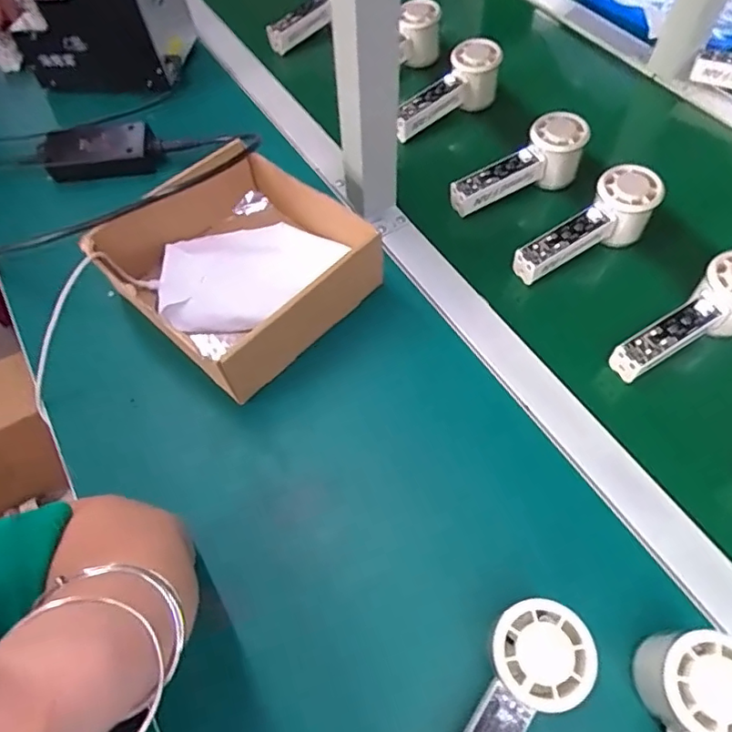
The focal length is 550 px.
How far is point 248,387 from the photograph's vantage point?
1.480ft

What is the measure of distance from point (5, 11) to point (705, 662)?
98.2cm

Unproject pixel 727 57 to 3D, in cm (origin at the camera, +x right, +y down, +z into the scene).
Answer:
(42.6, -36.3, 64.3)

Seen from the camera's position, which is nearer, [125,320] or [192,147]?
[125,320]

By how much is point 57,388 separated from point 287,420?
0.287 meters

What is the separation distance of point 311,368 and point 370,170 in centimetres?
20.0

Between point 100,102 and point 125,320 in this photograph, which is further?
point 100,102

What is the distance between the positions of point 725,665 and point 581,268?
36.1 cm

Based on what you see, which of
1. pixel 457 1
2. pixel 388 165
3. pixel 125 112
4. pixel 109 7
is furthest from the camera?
pixel 457 1

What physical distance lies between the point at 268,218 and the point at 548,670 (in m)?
0.465

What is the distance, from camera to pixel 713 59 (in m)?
0.646

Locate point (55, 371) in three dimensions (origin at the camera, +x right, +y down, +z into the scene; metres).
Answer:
(-0.322, 0.005, 0.566)

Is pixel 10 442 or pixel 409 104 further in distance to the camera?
pixel 10 442

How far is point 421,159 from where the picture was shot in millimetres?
682

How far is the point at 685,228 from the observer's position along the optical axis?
1.778 feet

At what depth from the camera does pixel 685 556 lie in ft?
1.298

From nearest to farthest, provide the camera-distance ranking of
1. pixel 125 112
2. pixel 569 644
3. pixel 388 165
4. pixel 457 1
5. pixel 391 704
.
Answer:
pixel 569 644 → pixel 391 704 → pixel 388 165 → pixel 125 112 → pixel 457 1

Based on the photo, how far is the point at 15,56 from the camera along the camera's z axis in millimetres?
678

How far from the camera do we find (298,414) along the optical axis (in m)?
0.460

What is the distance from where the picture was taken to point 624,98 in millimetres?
770

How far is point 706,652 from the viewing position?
312 millimetres

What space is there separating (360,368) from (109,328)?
0.260 m

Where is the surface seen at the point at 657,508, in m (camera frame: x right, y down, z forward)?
(0.219, 0.107, 0.410)
